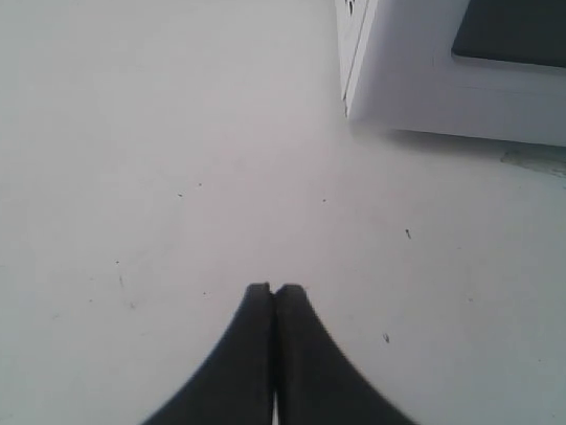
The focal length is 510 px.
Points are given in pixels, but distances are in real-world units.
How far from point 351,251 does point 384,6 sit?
13.5 cm

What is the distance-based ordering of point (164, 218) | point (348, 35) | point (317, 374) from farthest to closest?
point (348, 35) > point (164, 218) > point (317, 374)

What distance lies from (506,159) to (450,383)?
0.19 meters

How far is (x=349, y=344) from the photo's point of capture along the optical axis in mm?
251

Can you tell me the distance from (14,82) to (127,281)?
0.21m

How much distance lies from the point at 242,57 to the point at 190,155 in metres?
0.14

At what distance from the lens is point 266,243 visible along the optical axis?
290 millimetres

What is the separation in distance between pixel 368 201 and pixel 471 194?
71 mm

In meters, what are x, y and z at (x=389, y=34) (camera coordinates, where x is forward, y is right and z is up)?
(0.284, 0.059, 0.099)

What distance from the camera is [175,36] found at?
45.6 cm

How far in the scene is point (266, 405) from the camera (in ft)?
0.24

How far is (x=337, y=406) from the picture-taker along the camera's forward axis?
7.2cm

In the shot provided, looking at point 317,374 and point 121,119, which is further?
point 121,119

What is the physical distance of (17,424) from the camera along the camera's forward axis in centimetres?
20.7

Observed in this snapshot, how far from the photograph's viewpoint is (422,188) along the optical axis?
1.114ft

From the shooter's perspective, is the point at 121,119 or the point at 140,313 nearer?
the point at 140,313

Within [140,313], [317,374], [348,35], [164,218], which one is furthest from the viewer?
[348,35]

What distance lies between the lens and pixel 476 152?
14.82 inches

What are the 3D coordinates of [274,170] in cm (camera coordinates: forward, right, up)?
(33.7, -0.6, 2.8)

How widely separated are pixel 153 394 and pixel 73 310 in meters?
0.06

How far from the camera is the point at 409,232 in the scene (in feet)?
1.01

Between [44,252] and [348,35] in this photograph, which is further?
[348,35]

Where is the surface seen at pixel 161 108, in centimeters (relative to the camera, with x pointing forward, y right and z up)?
(37.3, -8.9, 7.6)
